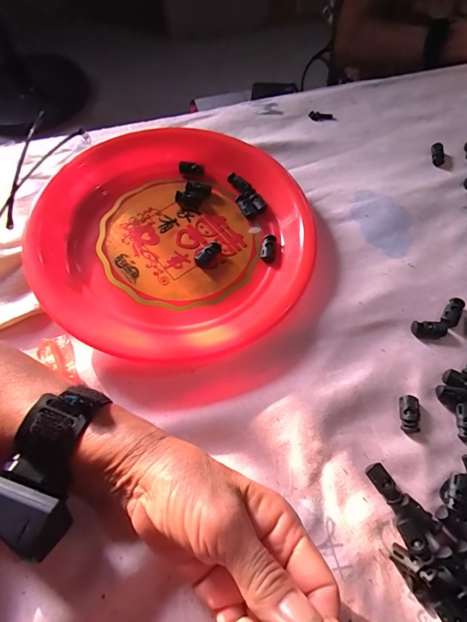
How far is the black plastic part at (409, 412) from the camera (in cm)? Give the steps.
Edges: (408, 394), (411, 434)
Physical size: about 3.1 cm
Apparent size = sqrt((411 - 408)^2 + (434 - 394)^2) = 40 px
Focal length: about 340 px
Depth = focal length * physical size / apparent size = 340 * 3.1 / 40 = 26.4 cm
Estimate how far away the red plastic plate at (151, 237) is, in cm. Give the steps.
Edges: (21, 244), (316, 244)
Physical size: about 28.1 cm
Apparent size = 316 - 21 = 295 px
Depth = focal length * physical size / apparent size = 340 * 28.1 / 295 = 32.4 cm
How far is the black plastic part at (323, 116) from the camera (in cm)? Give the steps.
Edges: (308, 115), (335, 118)
Physical size: about 3.4 cm
Apparent size = sqrt((335 - 308)^2 + (118 - 115)^2) = 27 px
Depth = focal length * physical size / apparent size = 340 * 3.4 / 27 = 42.8 cm
